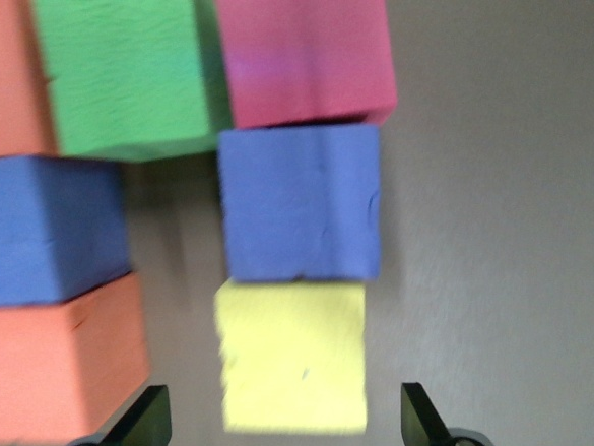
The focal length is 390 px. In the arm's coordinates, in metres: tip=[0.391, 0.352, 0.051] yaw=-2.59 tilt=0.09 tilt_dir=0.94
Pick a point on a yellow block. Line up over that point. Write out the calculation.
Yellow block: pixel (292, 335)
Going straight down, the gripper lands at: (286, 388)
Offset right in the image ≈ 0.004 m
Offset up in the image ≈ 0.024 m
Image right, in the arm's axes = (cos(yaw), sin(yaw)) = (cos(-2.59), sin(-2.59)) = (-0.852, -0.524)
Image up, in the arm's axes = (-sin(yaw), cos(yaw)) = (0.524, -0.852)
Move = offset right × image right + offset up × image up = 0.004 × (-0.852, -0.524) + 0.024 × (0.524, -0.852) = (0.009, -0.023) m
New position = tip + move = (0.391, 0.352) + (0.009, -0.023) = (0.400, 0.329) m
Length of the move = √(0.009² + (-0.023)²) = 0.025 m
Lined up already (within 0.02 m)? 0.025 ≥ 0.02, so no
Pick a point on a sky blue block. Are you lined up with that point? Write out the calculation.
Sky blue block: pixel (56, 234)
Going straight down, the gripper lands at: (286, 388)
Offset right in the image ≈ -0.098 m
Offset up in the image ≈ 0.064 m
Image right, in the arm's axes = (cos(yaw), sin(yaw)) = (cos(-2.59), sin(-2.59)) = (-0.852, -0.524)
Image up, in the arm's axes = (-sin(yaw), cos(yaw)) = (0.524, -0.852)
Move = offset right × image right + offset up × image up = -0.098 × (-0.852, -0.524) + 0.064 × (0.524, -0.852) = (0.117, -0.003) m
New position = tip + move = (0.391, 0.352) + (0.117, -0.003) = (0.508, 0.349) m
Length of the move = √(0.117² + (-0.003)²) = 0.117 m
Lined up (within 0.02 m)? 0.117 ≥ 0.02, so no
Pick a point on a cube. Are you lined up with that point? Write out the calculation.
Cube: pixel (308, 61)
Going straight down, the gripper lands at: (286, 388)
Offset right in the image ≈ 0.012 m
Offset up in the image ≈ 0.128 m
Image right, in the arm's axes = (cos(yaw), sin(yaw)) = (cos(-2.59), sin(-2.59)) = (-0.852, -0.524)
Image up, in the arm's axes = (-sin(yaw), cos(yaw)) = (0.524, -0.852)
Move = offset right × image right + offset up × image up = 0.012 × (-0.852, -0.524) + 0.128 × (0.524, -0.852) = (0.057, -0.115) m
New position = tip + move = (0.391, 0.352) + (0.057, -0.115) = (0.448, 0.237) m
Length of the move = √(0.057² + (-0.115)²) = 0.128 m
Lined up (within 0.02 m)? 0.128 ≥ 0.02, so no
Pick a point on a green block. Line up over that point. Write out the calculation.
Green block: pixel (134, 66)
Going straight down, the gripper lands at: (286, 388)
Offset right in the image ≈ -0.054 m
Offset up in the image ≈ 0.128 m
Image right, in the arm's axes = (cos(yaw), sin(yaw)) = (cos(-2.59), sin(-2.59)) = (-0.852, -0.524)
Image up, in the arm's axes = (-sin(yaw), cos(yaw)) = (0.524, -0.852)
Move = offset right × image right + offset up × image up = -0.054 × (-0.852, -0.524) + 0.128 × (0.524, -0.852) = (0.113, -0.081) m
New position = tip + move = (0.391, 0.352) + (0.113, -0.081) = (0.504, 0.271) m
Length of the move = √(0.113² + (-0.081)²) = 0.139 m
Lined up already (within 0.02 m)? 0.139 ≥ 0.02, so no
